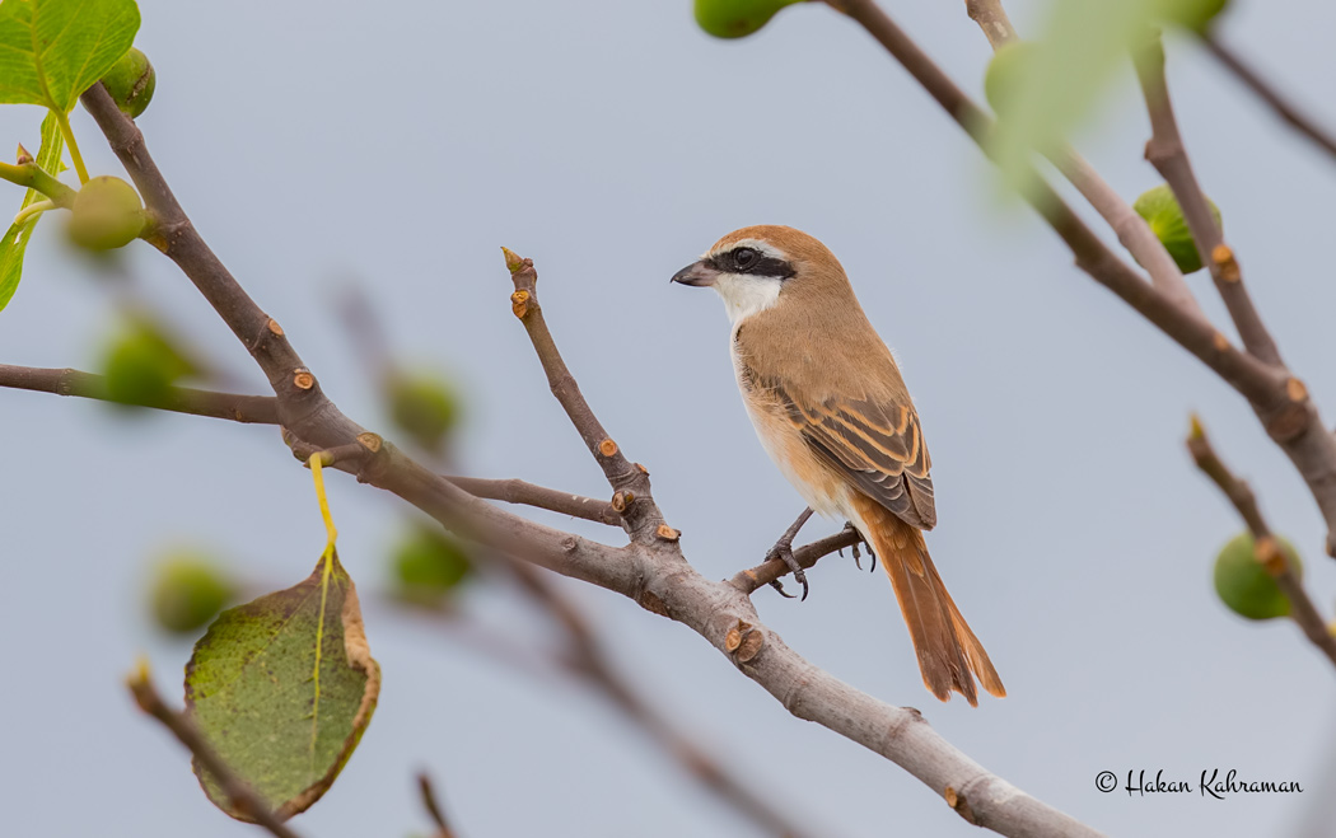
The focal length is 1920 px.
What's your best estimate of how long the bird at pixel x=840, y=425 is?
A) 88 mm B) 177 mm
B

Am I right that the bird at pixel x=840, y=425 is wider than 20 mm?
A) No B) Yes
B

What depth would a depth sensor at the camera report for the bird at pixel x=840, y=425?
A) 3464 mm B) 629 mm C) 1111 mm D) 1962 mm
B

